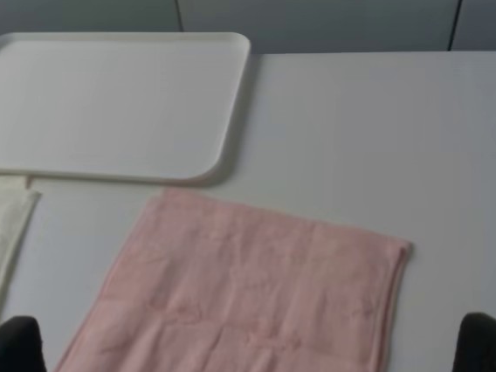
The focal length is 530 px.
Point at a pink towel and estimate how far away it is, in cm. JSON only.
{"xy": [228, 303], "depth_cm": 42.3}
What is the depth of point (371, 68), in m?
0.58
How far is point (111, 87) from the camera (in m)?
0.60
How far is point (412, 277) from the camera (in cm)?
42.4
